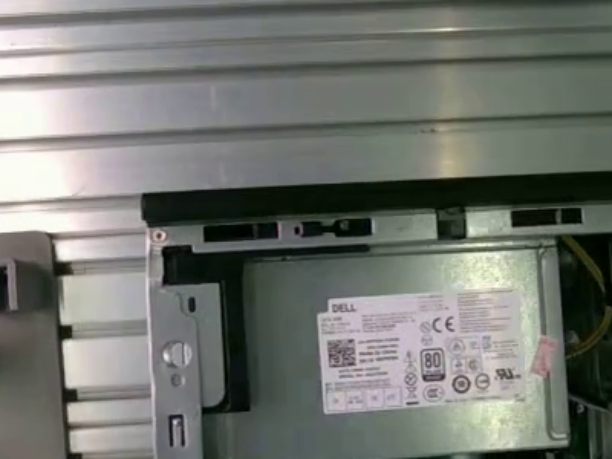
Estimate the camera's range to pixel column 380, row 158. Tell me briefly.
From where the picture was taken, pixel column 380, row 158 is about 39.9cm away.

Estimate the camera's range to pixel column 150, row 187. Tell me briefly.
From where the picture was taken, pixel column 150, row 187 is about 37.7cm away.

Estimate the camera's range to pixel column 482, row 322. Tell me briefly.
From where the picture was taken, pixel column 482, row 322 is about 23.4cm away.

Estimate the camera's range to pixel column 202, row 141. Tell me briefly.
From where the picture was taken, pixel column 202, row 141 is about 38.6cm away.

